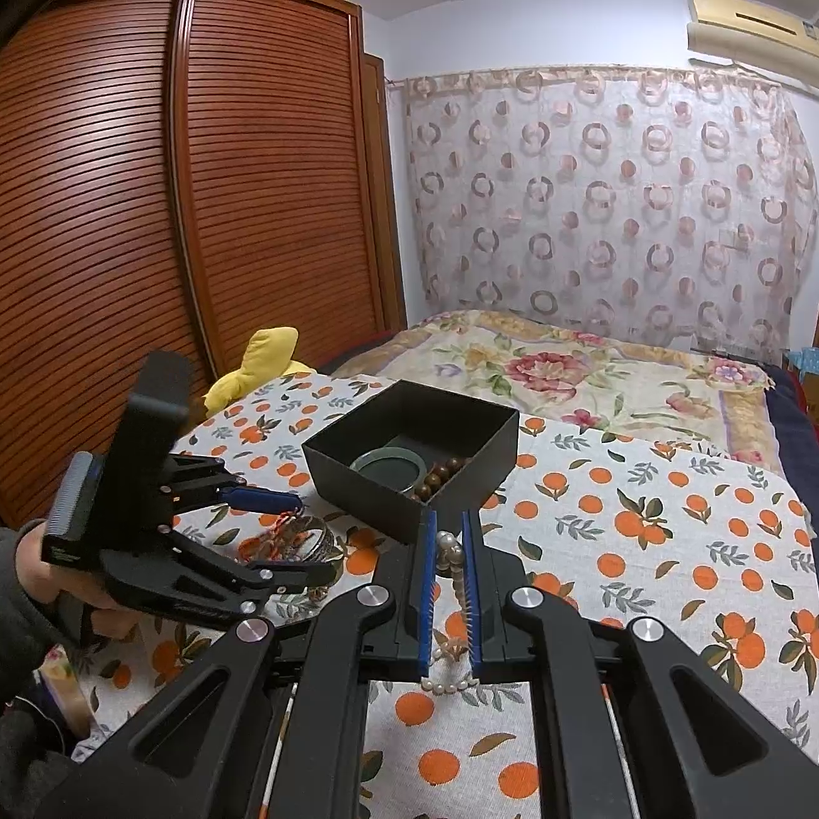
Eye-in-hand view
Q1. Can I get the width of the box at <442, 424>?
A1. 15.8 centimetres

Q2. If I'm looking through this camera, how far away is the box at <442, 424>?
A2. 36.3 centimetres

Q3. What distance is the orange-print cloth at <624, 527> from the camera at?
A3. 26.9 centimetres

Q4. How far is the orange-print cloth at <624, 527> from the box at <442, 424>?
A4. 18.7 centimetres

